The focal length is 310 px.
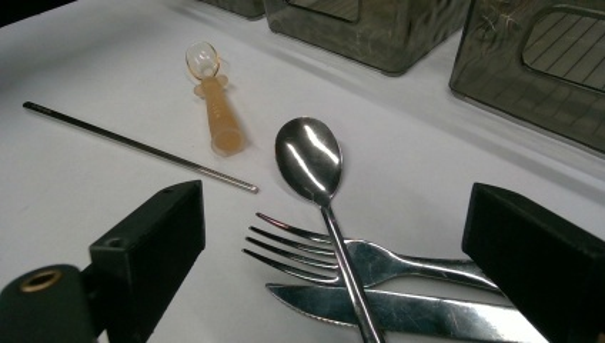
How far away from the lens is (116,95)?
263 mm

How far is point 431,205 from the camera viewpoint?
0.152m

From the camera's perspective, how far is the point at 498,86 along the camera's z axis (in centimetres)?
17.5

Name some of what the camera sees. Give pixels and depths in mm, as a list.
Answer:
- table knife (398, 315): 121 mm
- spoon (310, 162): 167 mm
- fork (314, 247): 146 mm

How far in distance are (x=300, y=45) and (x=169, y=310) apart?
0.740ft

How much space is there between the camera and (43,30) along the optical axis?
0.385 metres

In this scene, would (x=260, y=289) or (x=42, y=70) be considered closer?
(x=260, y=289)

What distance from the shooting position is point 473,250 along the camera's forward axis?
0.089m

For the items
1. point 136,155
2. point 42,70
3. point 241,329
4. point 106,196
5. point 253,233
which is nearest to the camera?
point 241,329

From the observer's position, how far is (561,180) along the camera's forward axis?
15.1 centimetres

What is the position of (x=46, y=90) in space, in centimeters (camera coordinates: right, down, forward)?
(-23.7, -7.5, 28.5)

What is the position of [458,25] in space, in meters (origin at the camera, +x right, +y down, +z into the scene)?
(0.125, -0.117, 0.246)

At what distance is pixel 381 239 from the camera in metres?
0.144

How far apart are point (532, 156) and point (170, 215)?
0.178m

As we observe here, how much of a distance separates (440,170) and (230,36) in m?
0.240

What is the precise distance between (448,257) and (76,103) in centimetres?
30.5

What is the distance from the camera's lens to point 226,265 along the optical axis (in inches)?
5.78

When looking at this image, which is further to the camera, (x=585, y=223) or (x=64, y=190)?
(x=64, y=190)
